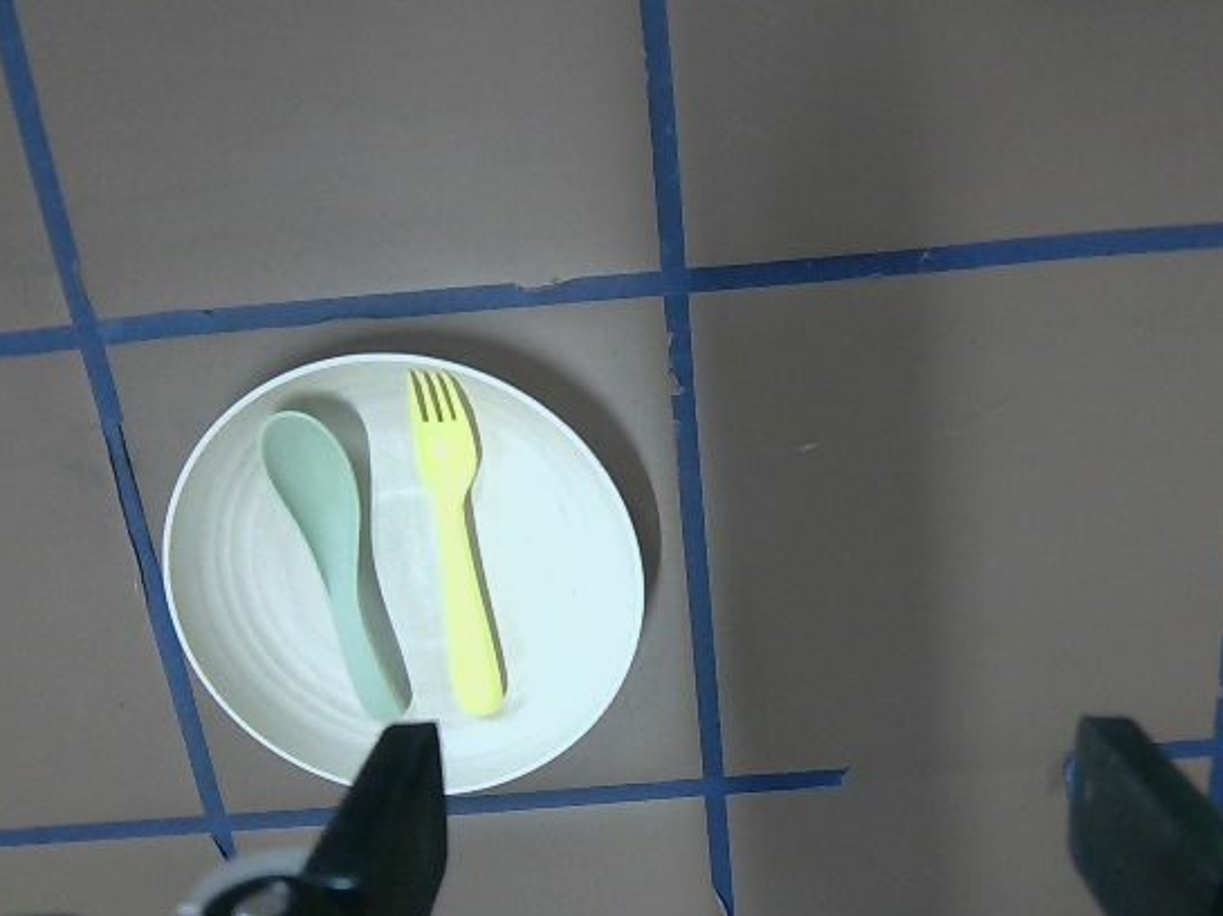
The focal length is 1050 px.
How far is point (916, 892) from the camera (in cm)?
51.3
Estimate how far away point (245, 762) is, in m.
0.488
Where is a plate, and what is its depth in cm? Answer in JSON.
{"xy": [575, 564], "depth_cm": 45.3}
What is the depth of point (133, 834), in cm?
50.0
